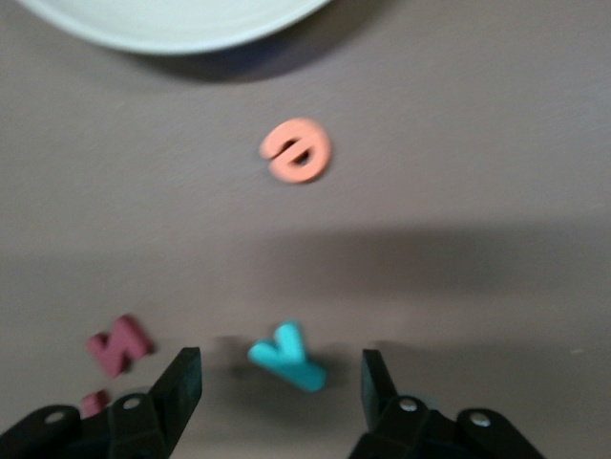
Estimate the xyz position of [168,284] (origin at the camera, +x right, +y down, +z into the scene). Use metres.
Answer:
(-0.065, 0.025, 0.172)

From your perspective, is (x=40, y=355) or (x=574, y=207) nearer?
(x=574, y=207)

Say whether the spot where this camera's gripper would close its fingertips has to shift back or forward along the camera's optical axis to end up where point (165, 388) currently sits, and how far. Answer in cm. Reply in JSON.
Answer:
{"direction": "back", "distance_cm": 4.2}

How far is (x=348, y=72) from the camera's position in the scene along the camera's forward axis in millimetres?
156

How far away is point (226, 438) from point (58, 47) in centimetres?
19.8

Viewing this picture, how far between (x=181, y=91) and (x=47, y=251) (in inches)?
3.98

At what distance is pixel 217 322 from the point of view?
0.17m

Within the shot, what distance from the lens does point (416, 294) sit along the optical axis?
16.1 cm

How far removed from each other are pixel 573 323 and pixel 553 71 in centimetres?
10.5

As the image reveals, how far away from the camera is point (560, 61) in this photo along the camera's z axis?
0.15 metres

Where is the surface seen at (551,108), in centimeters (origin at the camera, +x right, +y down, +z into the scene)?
(9.9, -5.0, 14.9)

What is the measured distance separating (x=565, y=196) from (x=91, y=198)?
0.687 feet

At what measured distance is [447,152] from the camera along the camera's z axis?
155 millimetres

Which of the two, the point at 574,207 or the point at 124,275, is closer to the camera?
the point at 574,207

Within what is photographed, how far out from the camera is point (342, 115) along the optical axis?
0.518 ft

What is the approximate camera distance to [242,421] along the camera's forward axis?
0.17m

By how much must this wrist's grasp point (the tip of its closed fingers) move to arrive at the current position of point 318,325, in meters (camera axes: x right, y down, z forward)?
(0.015, -0.017, 0.003)

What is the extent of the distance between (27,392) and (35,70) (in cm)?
15.7

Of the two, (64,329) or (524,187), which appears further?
(64,329)

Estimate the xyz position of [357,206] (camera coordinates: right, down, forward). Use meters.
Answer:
(0.021, -0.011, 0.160)

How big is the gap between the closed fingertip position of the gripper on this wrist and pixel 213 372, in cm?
3.6

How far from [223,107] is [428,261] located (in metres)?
0.11

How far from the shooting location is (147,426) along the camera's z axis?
0.10 metres

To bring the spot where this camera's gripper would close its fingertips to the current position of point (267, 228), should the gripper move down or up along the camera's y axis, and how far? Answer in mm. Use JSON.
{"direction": "up", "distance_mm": 61}

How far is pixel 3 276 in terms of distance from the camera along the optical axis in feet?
0.59
